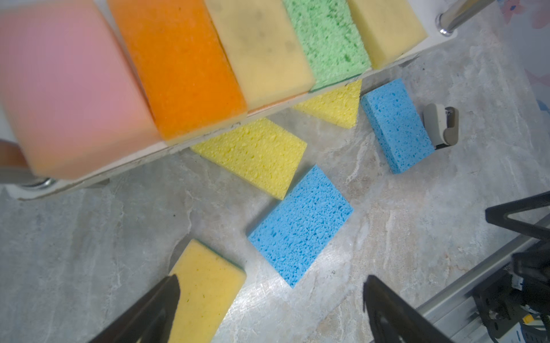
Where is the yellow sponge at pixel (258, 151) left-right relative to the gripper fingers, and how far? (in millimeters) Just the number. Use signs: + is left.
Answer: +14
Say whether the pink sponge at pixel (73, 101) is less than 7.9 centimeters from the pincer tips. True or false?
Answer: False.
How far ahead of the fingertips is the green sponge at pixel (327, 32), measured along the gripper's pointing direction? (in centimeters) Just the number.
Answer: 16.1
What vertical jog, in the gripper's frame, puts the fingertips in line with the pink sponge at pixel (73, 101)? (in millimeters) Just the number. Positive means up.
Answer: +72
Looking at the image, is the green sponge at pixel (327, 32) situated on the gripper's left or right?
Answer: right
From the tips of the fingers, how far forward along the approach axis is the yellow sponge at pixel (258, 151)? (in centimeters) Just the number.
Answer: 15.2
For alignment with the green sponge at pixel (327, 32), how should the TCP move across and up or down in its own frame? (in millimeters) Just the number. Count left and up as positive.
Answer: (-55, +119)
